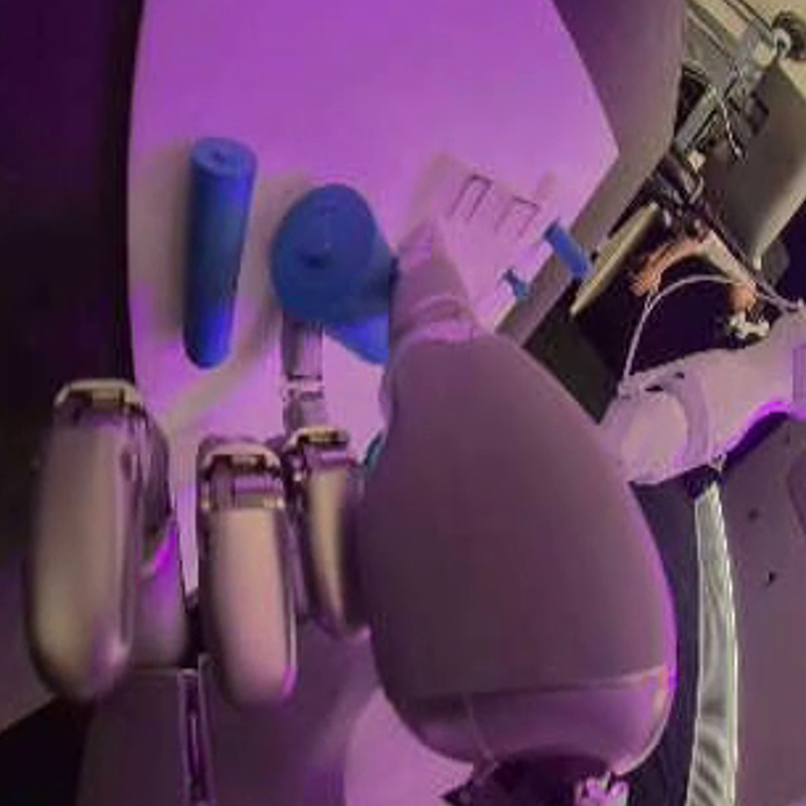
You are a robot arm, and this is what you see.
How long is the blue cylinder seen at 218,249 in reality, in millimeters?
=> about 49 millimeters
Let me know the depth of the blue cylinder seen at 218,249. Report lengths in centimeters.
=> about 7.2 centimeters
